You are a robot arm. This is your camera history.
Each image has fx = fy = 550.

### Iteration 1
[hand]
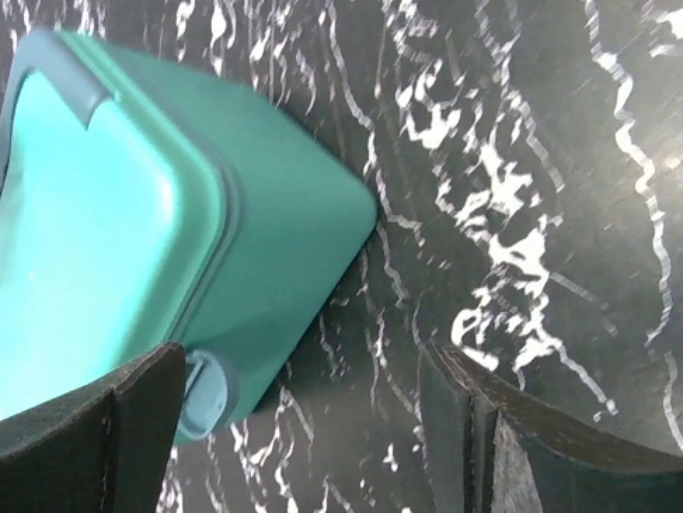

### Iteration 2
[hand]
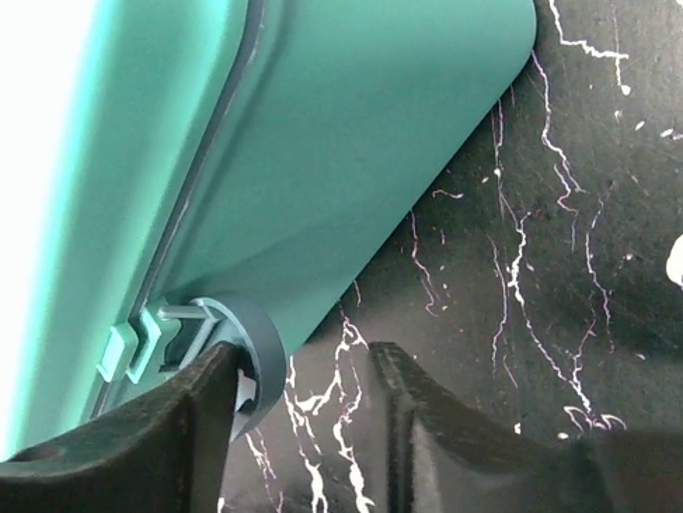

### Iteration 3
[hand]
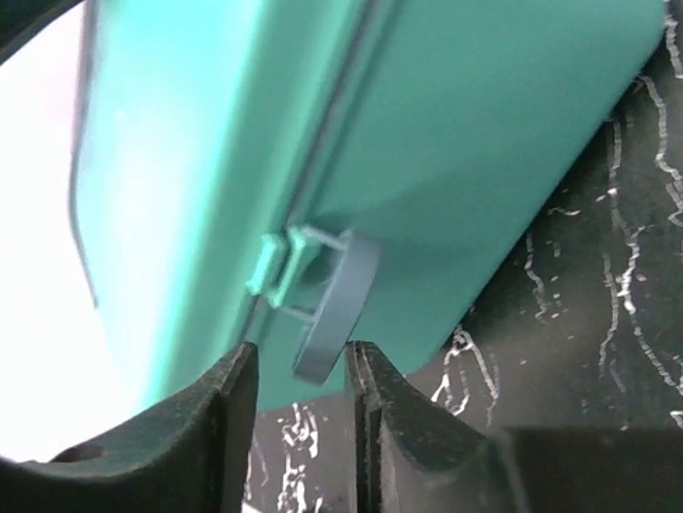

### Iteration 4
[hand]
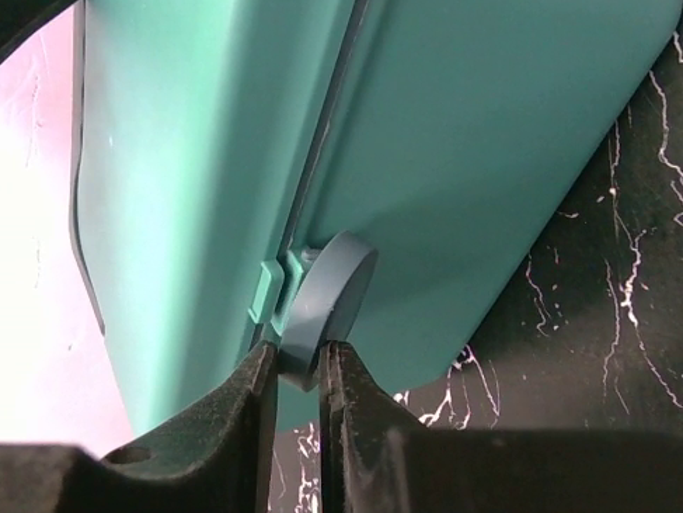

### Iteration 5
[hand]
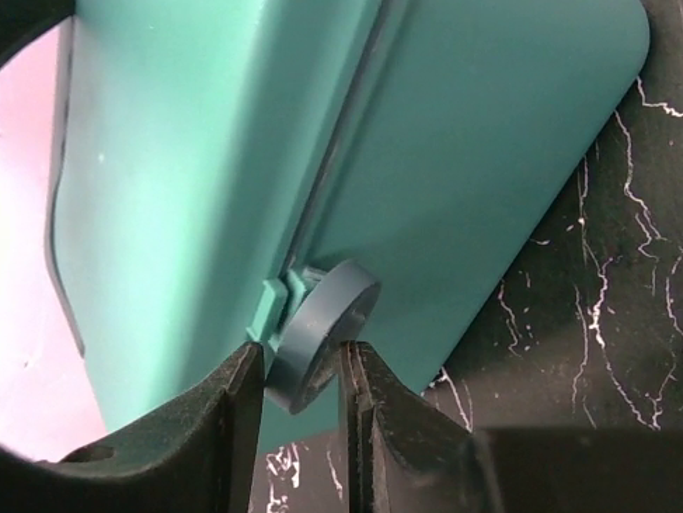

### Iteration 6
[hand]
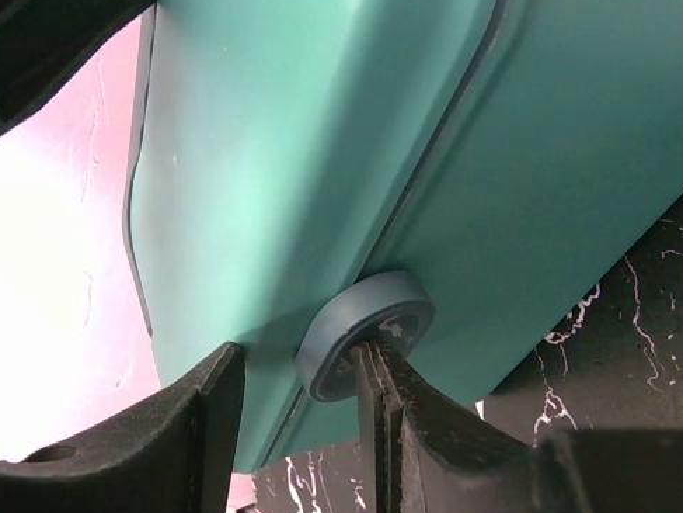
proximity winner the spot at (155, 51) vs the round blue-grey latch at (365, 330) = round blue-grey latch at (365, 330)
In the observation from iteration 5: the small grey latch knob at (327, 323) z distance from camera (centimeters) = 14
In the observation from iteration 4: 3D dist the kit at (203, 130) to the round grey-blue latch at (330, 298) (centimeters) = 5
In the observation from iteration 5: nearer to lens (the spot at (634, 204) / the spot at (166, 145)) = spot at (166, 145)
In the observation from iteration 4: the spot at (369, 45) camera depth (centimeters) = 12
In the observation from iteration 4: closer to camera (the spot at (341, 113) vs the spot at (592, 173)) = spot at (341, 113)
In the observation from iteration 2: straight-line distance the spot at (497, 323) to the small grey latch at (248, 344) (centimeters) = 11
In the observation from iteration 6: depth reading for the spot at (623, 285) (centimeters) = 21
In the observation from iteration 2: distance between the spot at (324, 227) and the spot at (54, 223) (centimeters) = 9
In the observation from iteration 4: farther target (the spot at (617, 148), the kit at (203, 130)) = spot at (617, 148)
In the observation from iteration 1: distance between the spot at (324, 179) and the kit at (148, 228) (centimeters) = 11
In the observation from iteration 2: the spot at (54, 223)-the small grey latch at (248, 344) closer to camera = spot at (54, 223)
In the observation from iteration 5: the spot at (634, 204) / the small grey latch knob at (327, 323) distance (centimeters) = 13
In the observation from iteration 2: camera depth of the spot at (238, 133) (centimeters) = 11
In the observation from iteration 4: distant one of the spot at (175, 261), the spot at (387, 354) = spot at (387, 354)
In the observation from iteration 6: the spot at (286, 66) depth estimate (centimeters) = 11
